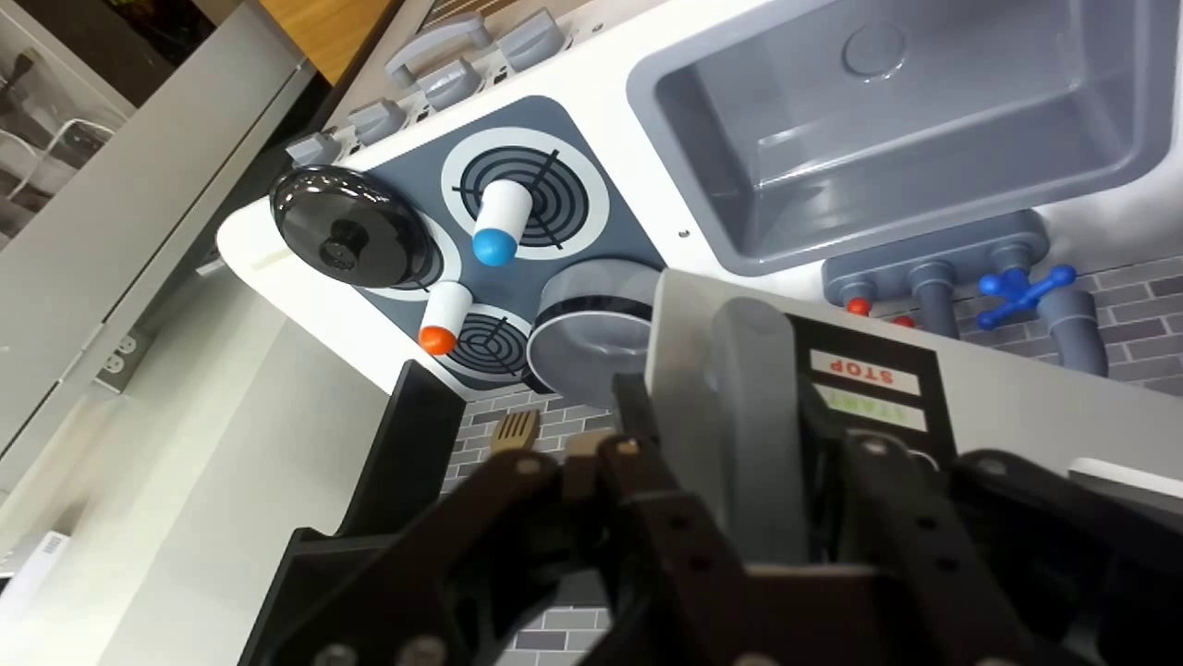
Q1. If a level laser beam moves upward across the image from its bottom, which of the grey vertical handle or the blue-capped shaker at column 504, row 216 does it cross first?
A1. the grey vertical handle

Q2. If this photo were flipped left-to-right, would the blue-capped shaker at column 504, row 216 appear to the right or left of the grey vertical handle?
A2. right

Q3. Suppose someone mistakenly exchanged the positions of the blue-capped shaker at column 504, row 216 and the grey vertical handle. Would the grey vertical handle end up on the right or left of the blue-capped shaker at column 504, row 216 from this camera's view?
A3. left

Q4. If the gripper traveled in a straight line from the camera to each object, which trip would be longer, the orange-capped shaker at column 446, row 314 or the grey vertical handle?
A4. the orange-capped shaker

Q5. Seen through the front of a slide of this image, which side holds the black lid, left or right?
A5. left

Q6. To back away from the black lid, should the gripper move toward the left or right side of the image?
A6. right

